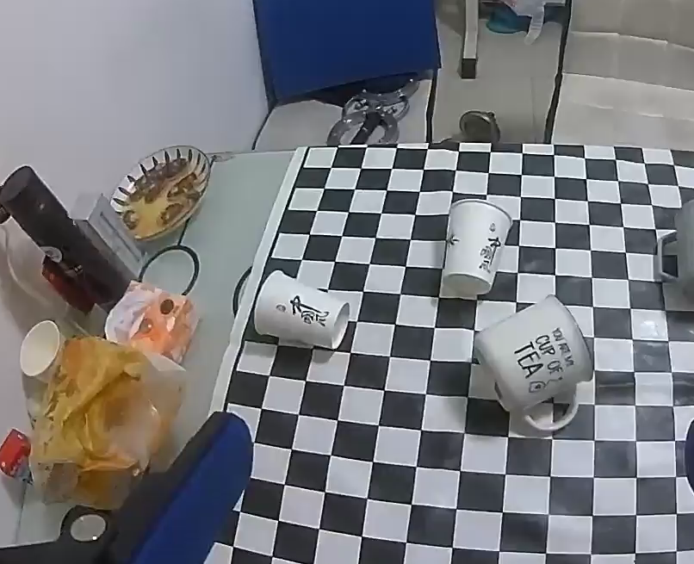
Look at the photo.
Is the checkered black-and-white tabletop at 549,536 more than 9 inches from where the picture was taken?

yes

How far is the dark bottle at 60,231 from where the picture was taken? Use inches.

23.6 inches

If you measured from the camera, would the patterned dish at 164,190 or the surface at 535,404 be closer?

the surface at 535,404

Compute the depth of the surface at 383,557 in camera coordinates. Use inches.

20.5 inches

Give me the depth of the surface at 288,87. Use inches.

56.3 inches

